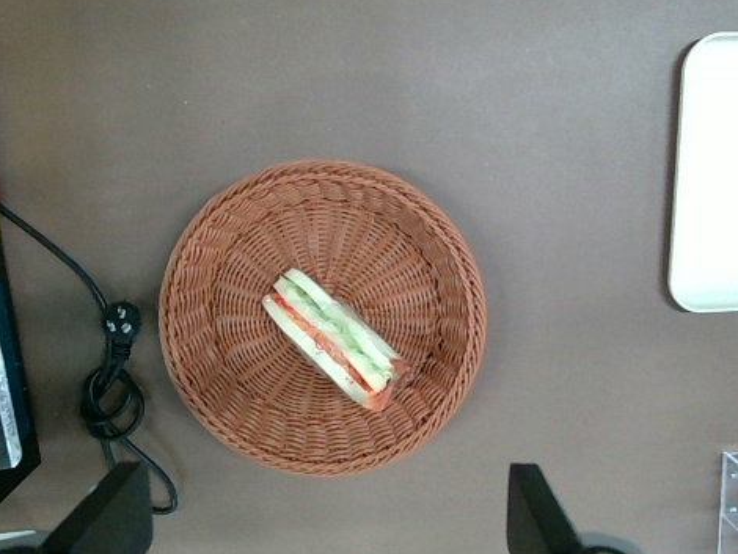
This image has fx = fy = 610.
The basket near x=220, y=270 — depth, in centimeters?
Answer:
About 57.5 cm.
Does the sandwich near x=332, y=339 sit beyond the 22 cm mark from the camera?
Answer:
Yep.
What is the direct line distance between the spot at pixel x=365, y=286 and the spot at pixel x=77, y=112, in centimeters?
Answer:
About 30.8 cm.
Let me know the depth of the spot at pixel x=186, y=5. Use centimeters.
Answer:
About 54.2 cm.
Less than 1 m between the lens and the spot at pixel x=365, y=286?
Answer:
Yep.
